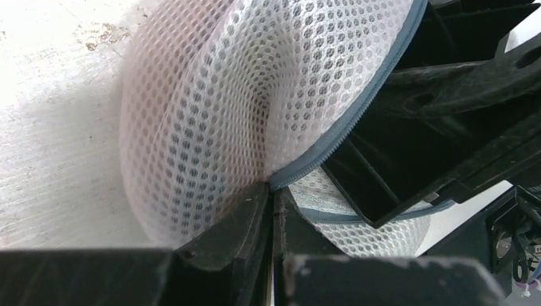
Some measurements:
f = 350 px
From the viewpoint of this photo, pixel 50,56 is 5.8 in away.
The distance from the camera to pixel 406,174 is 5.5 in.
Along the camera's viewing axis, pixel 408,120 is 5.1 in out.
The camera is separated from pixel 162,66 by 4.9 in.
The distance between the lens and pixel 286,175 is 4.7 in.
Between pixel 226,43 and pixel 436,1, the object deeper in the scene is pixel 436,1.
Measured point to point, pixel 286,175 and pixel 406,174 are 2.2 in apart.
